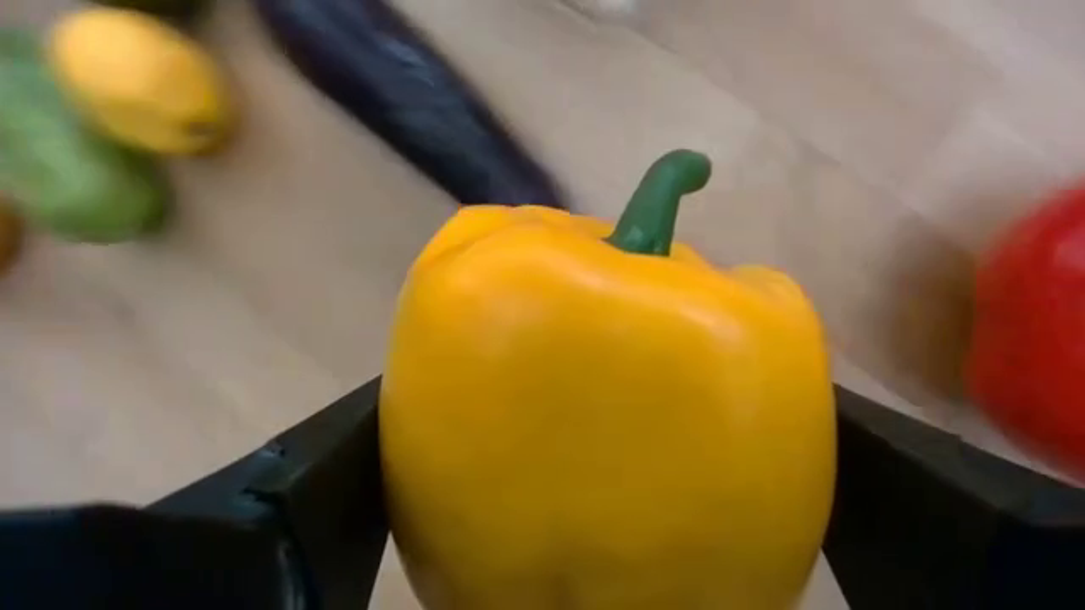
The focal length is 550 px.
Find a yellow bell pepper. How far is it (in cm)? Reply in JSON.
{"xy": [607, 432], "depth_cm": 6.6}
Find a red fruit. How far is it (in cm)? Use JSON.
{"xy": [1026, 358], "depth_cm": 13.3}
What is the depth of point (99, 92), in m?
0.211
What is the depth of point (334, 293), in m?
0.239
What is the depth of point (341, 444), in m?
0.074
